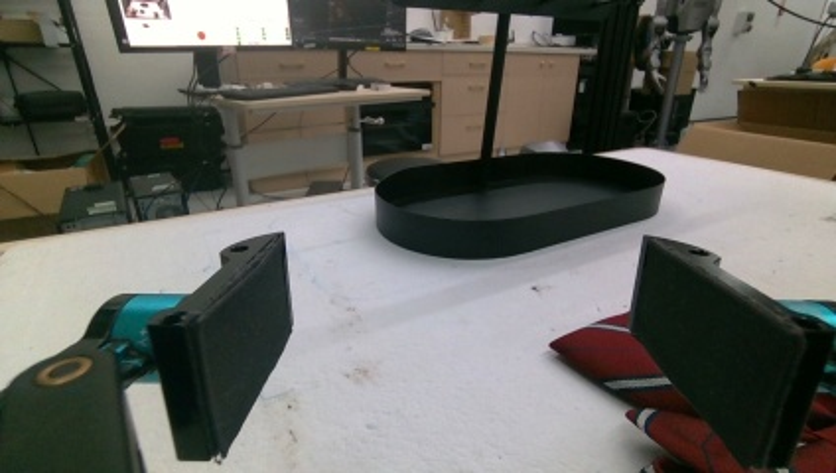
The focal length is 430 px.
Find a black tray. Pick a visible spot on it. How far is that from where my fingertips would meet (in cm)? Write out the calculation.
Where the fingertips would meet: at (456, 260), depth ≈ 11.2 cm
Black tray: at (497, 207), depth ≈ 41.0 cm
Ahead = object depth - fingertip depth = 41.0 - 11.2 = 29.8 cm
Right of the fingertips ≈ 6.8 cm
Down from the fingertips ≈ -3.3 cm
Total distance = sqrt(ahead^2 + right^2 + down^2) = sqrt(29.8^2 + 6.8^2 + (-3.3)^2) = 30.7 cm
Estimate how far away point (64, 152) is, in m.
2.409
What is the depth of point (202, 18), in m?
1.456
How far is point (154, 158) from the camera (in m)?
2.428
